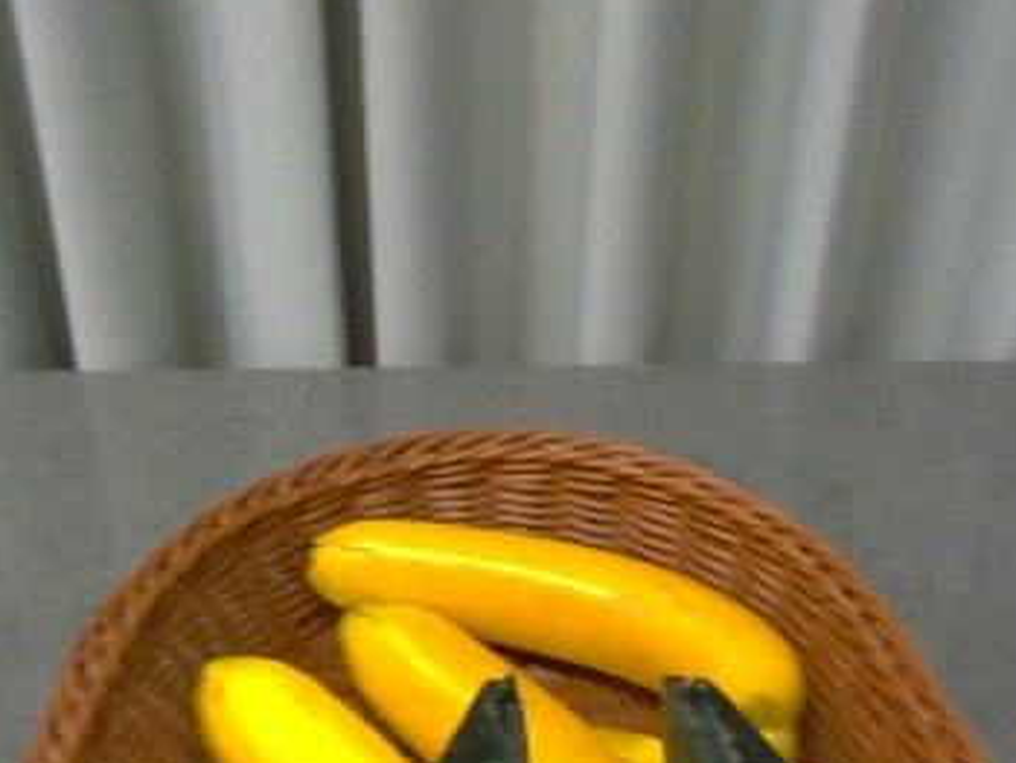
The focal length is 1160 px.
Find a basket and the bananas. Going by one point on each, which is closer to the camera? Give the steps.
Basket: at (112, 726), depth ≈ 34.1 cm
Bananas: at (545, 610), depth ≈ 40.1 cm
Depths: 34.1 < 40.1
Answer: basket
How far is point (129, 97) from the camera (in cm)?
60.1
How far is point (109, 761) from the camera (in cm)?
33.1
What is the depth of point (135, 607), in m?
0.368
